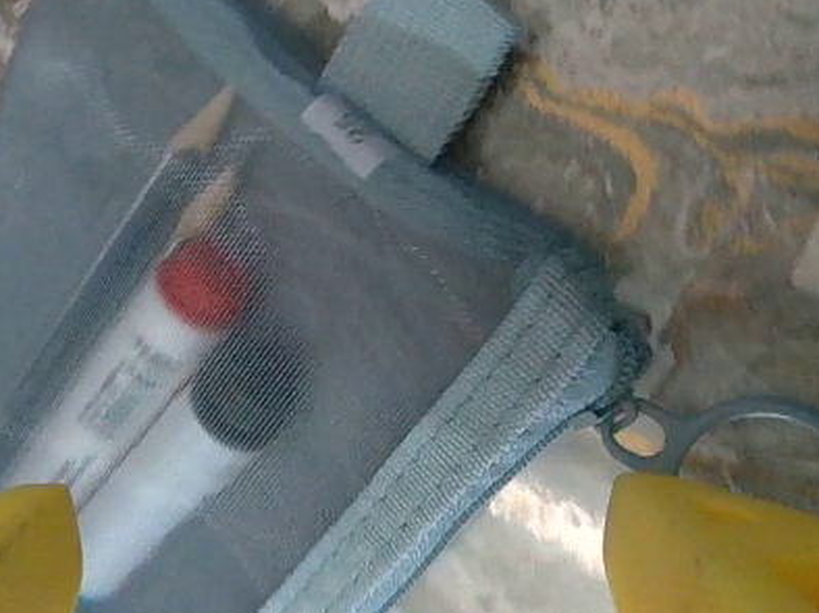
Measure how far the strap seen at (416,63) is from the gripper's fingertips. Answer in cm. about 6.2 cm
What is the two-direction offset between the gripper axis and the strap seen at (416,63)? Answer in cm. 1.1 cm to the right / 4.1 cm up
